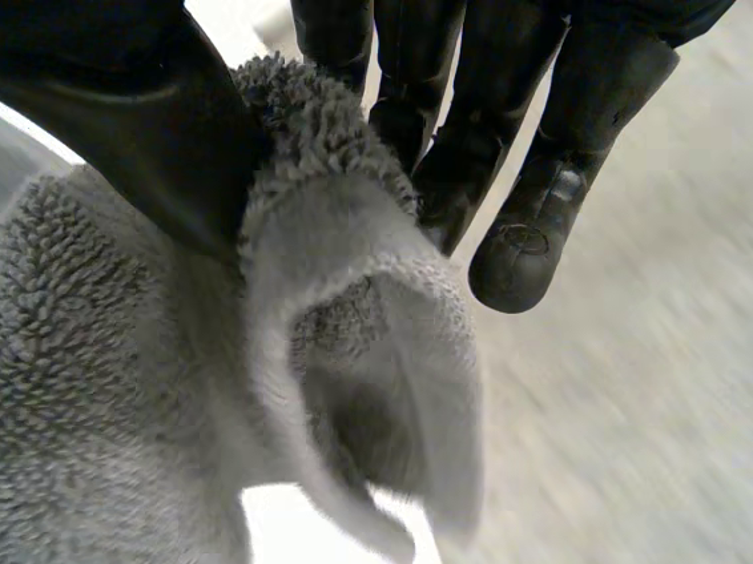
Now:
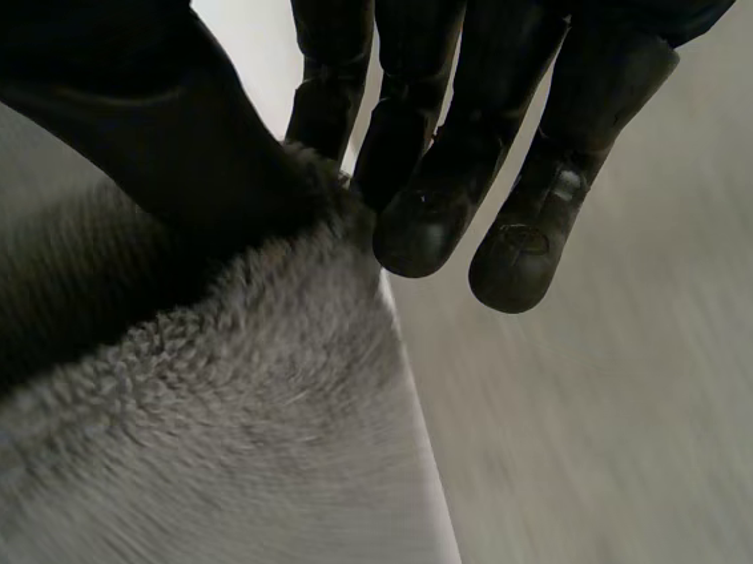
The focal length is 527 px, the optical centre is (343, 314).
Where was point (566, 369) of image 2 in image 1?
[534, 387]
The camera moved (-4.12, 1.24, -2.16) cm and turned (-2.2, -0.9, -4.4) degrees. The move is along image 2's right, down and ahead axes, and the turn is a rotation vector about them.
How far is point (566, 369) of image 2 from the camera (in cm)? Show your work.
In image 1: (534, 387)
Lens distortion: small
Without the rotation = (534, 387) rotated by (2.2, 0.9, 4.4) degrees = (537, 382)
Shift in x = 537 - 566 = -29 px
Pixels from centre = 537 - 343 = 194 px
Depth = (focal length * move right - pixels from centre * move ahead) / shift = (527 * (-4.12) - 194 * (-2.16)) / (-29) = (-2171.24 - (-419.04)) / (-29) = -1752.2 / (-29) = 60.4 cm
